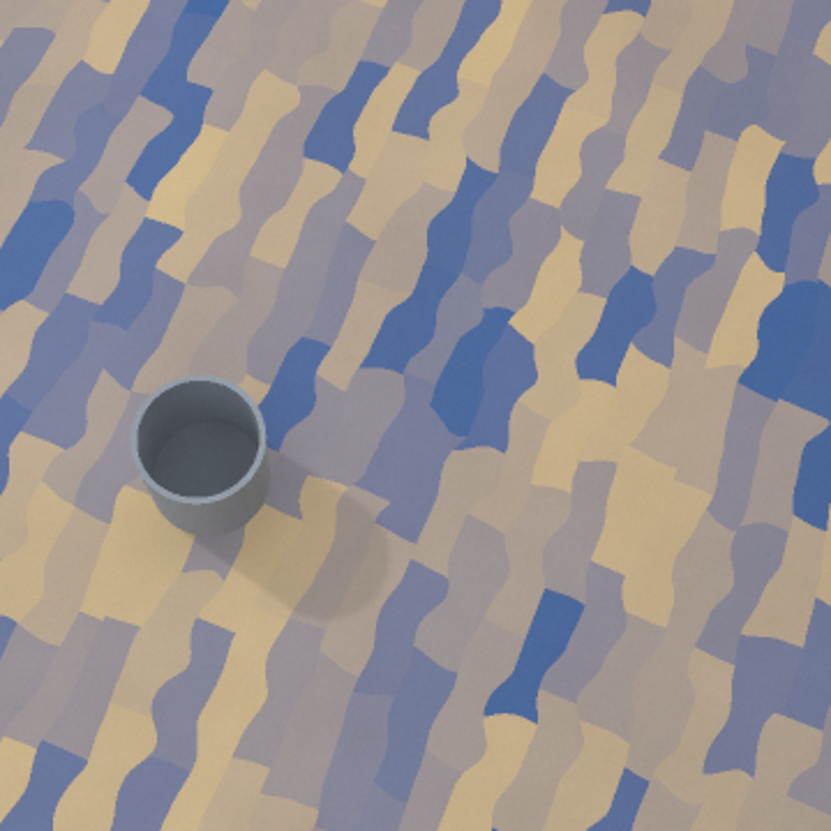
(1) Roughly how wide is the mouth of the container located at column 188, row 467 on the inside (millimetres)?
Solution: 33
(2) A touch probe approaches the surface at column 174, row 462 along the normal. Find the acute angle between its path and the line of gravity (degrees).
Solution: 0
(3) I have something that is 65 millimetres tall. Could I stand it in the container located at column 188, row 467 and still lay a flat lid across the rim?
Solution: Nope
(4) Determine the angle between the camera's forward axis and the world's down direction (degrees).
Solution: 19
